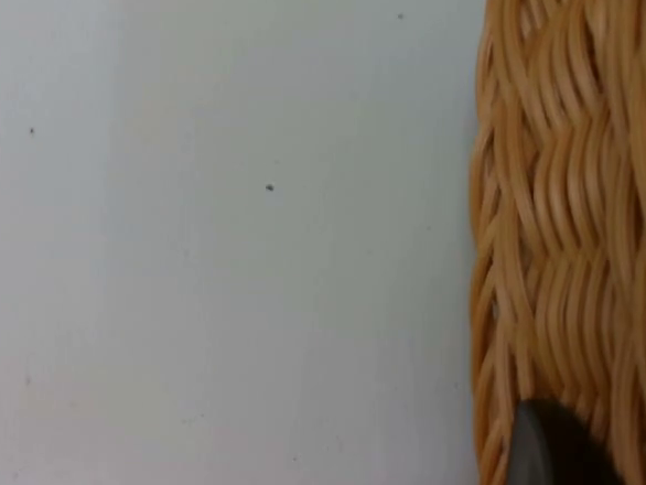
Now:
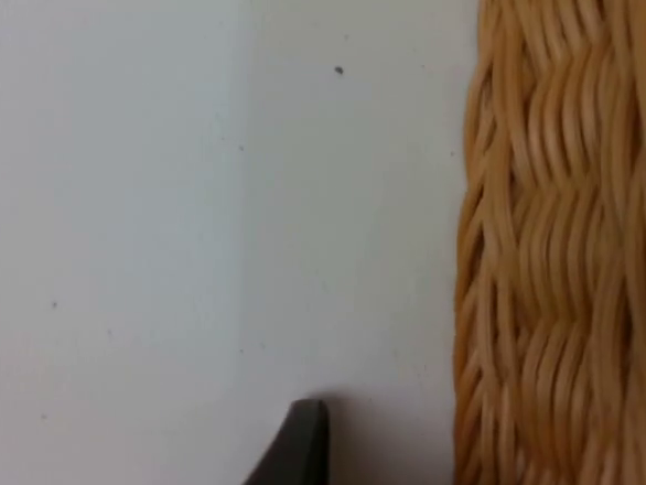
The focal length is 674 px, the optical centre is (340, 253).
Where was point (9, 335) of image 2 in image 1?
out of view
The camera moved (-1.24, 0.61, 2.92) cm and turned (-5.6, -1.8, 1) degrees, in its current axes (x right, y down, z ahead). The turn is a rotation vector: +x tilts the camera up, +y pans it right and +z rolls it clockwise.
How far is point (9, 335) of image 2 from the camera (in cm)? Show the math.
Same point in image 1: out of view, so can't triangulate
Estimated depth: about 9.9 cm
